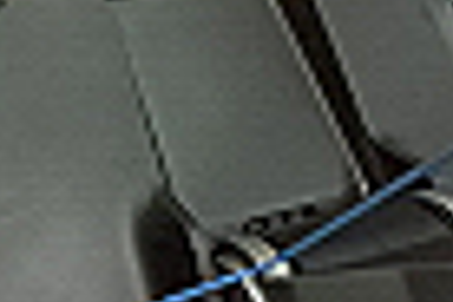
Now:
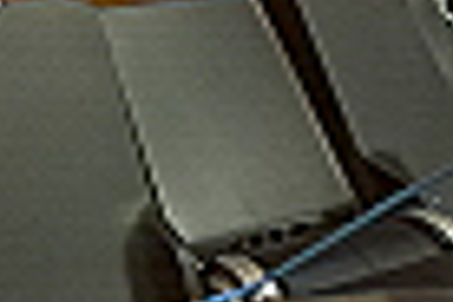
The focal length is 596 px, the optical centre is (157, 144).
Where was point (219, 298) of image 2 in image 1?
[232, 278]
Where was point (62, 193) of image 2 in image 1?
[74, 175]
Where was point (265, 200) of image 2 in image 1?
[276, 182]
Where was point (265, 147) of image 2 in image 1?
[276, 132]
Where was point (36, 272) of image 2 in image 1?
[49, 252]
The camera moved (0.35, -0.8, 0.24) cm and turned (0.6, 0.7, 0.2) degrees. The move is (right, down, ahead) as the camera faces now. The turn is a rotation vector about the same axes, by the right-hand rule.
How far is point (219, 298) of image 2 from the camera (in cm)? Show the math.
Match in image 1: (232, 278)
Lens distortion: small
Without the rotation = (232, 278) rotated by (-0.6, -0.7, -0.2) degrees = (225, 284)
Parallax in y = 284 - 298 = -14 px
Pixels from centre = 284 - 144 = 140 px
Depth = (focal length * move down - pixels from centre * move ahead) / parallax = (596 * (-0.8) - 140 * 0.24) / (-14) = (-476.8 - 33.6) / (-14) = -510.4 / (-14) = 36.5 cm
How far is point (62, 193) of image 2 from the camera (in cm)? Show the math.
Match in image 1: (74, 175)
Lens distortion: small
Without the rotation = (74, 175) rotated by (-0.6, -0.7, -0.2) degrees = (67, 182)
Parallax in y = 182 - 193 = -11 px
Pixels from centre = 182 - 144 = 38 px
Depth = (focal length * move down - pixels from centre * move ahead) / parallax = (596 * (-0.8) - 38 * 0.24) / (-11) = (-476.8 - 9.12) / (-11) = -485.92 / (-11) = 44.2 cm
